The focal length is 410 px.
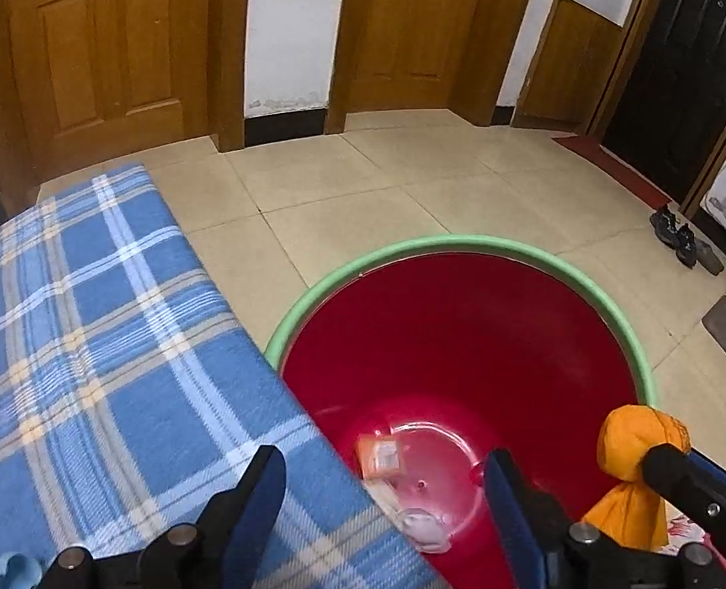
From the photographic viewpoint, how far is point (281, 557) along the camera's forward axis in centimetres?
12.1

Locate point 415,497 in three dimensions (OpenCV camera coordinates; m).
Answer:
(0.052, 0.207, 0.378)

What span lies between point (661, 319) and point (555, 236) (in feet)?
1.607

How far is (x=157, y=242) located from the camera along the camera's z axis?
22.7cm

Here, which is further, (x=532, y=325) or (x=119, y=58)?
(x=119, y=58)

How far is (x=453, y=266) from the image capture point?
0.970ft

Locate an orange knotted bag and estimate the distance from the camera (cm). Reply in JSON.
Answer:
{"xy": [637, 441], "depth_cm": 12.7}

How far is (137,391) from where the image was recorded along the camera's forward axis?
159 millimetres

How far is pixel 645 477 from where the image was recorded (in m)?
0.118

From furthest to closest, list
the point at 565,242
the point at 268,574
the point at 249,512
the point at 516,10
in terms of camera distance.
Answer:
1. the point at 516,10
2. the point at 565,242
3. the point at 268,574
4. the point at 249,512

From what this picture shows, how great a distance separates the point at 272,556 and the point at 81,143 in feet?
5.811

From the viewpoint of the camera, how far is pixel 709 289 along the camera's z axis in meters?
1.356

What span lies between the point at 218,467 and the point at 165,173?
148.6 cm

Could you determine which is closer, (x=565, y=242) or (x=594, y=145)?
(x=565, y=242)

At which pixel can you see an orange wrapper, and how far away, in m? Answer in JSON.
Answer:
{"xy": [383, 456], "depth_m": 0.381}

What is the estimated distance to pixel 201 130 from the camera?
1566 mm

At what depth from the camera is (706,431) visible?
0.822 meters

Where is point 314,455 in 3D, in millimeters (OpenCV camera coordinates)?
(-20, 63, 151)

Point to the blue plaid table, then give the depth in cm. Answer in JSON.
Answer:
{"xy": [116, 335], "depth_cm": 17.8}

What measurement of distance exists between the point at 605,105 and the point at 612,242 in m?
1.483
